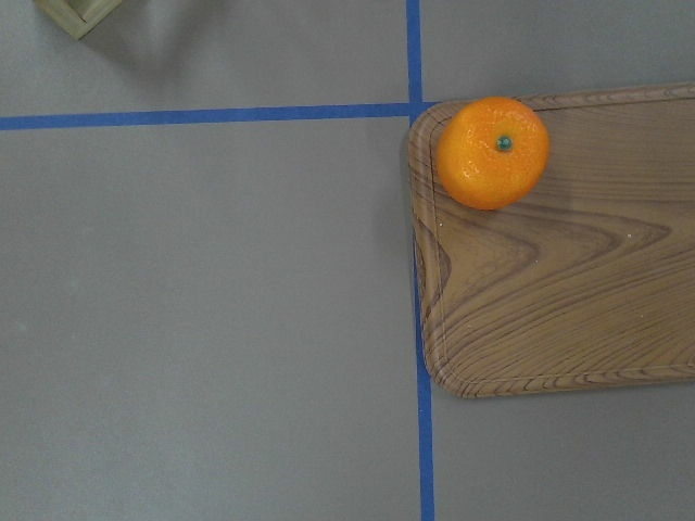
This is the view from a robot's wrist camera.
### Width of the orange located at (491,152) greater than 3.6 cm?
yes

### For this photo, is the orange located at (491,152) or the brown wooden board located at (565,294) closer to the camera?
the orange

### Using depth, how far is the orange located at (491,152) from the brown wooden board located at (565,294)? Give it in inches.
4.9 in

